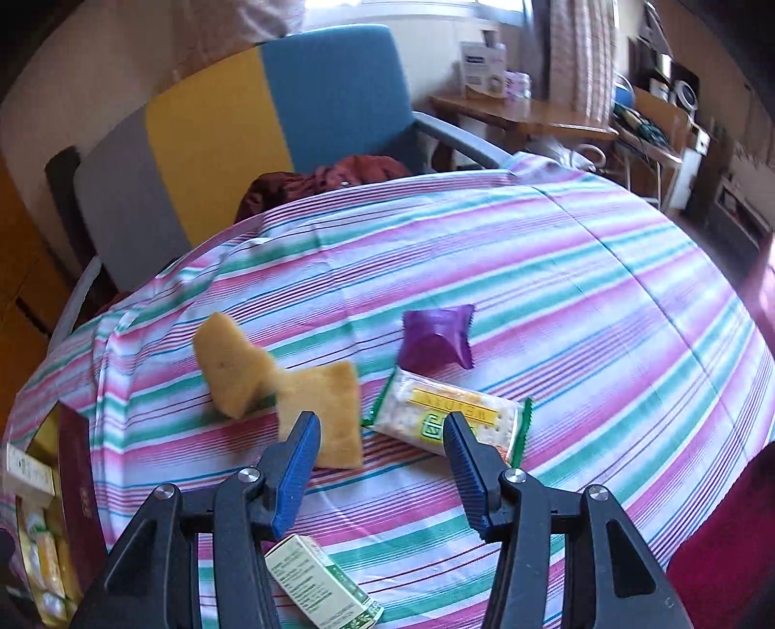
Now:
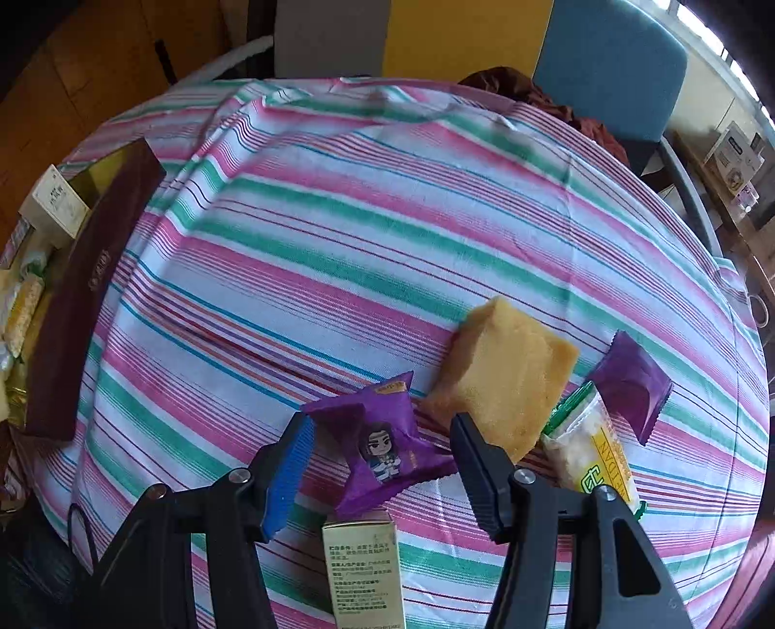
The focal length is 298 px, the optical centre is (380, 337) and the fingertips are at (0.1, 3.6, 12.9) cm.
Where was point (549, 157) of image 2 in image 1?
[297, 239]
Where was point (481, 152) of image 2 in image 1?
[252, 277]
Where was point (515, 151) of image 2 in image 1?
[272, 257]
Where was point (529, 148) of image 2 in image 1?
[280, 246]
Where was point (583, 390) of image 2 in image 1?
[390, 376]
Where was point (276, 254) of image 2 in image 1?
[174, 432]
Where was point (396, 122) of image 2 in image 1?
[195, 298]
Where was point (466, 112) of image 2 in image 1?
[230, 256]
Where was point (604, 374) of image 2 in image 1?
[405, 352]
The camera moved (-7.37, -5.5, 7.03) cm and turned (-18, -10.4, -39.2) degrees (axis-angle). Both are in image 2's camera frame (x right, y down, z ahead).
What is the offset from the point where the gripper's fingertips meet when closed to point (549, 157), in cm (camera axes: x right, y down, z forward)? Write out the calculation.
Match in image 1: (297, 239)
Lens distortion: too large to triangulate
Depth ≈ 20.7 cm
Right of the camera ≈ 15.7 cm
Down from the camera ≈ -16.8 cm
Offset = (right, down, depth) - fingertips = (15.7, -16.8, 20.7) - (0.1, 3.6, 12.9) = (15.6, -20.4, 7.8) cm
Between the fingers? no
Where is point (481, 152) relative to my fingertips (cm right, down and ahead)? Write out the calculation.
Match in image 1: (252, 277)
Lens distortion: too large to triangulate
Depth ≈ 21.4 cm
Right of the camera ≈ 8.8 cm
Down from the camera ≈ -16.3 cm
Offset = (right, down, depth) - fingertips = (8.8, -16.3, 21.4) - (0.1, 3.6, 12.9) = (8.7, -19.9, 8.5) cm
Between the fingers? no
